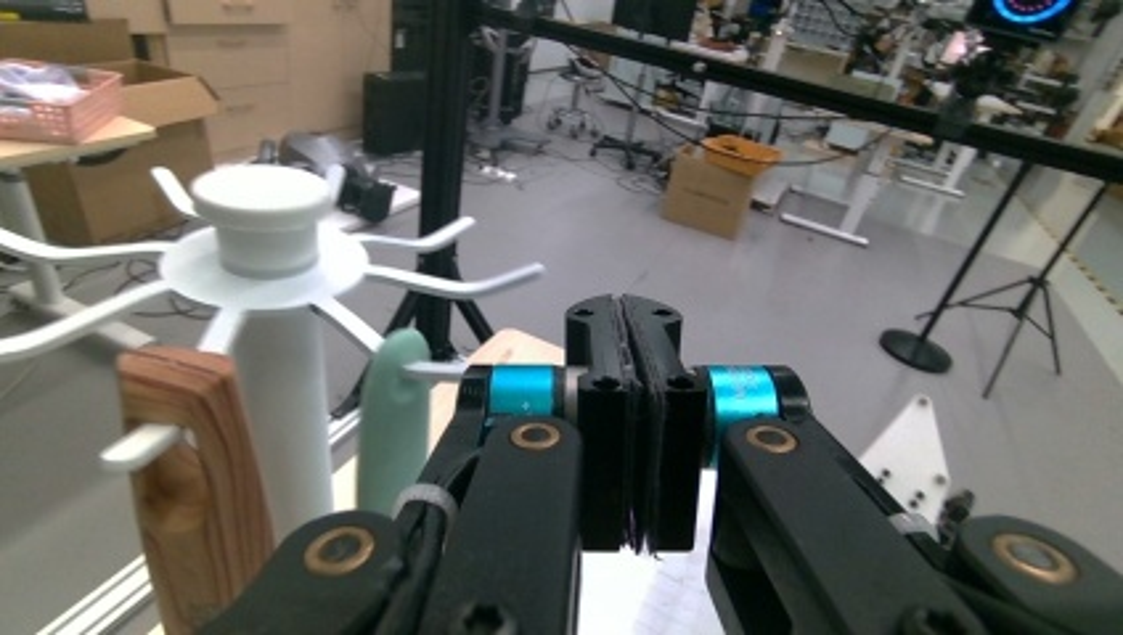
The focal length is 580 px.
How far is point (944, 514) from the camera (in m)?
0.348
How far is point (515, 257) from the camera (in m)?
2.449
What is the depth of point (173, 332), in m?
1.688
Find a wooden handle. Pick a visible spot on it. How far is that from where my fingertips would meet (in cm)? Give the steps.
Where the fingertips would meet: pixel (610, 354), depth ~ 11.4 cm
Wooden handle: pixel (197, 488), depth ~ 9.4 cm
Forward = object depth - fingertip depth = 9.4 - 11.4 = -2.0 cm
Right of the fingertips ~ -7.0 cm
Down from the fingertips ~ 2.1 cm
Distance = sqrt(forward**2 + right**2 + down**2) = sqrt((-2.0)**2 + (-7.0)**2 + 2.1**2) = 7.6 cm
